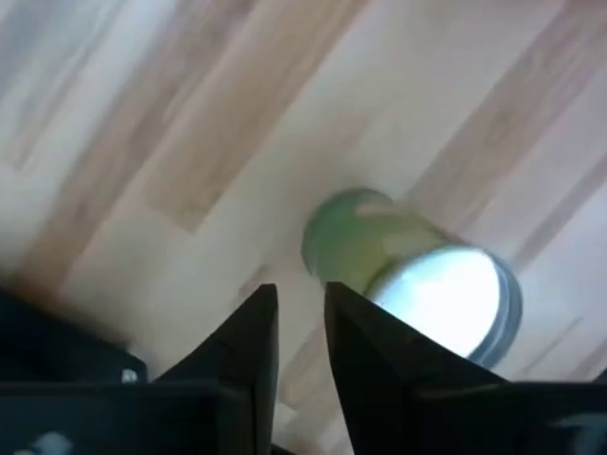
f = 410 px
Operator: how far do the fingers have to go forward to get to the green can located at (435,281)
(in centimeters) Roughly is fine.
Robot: 5 cm.
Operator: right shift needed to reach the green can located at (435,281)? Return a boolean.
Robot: true
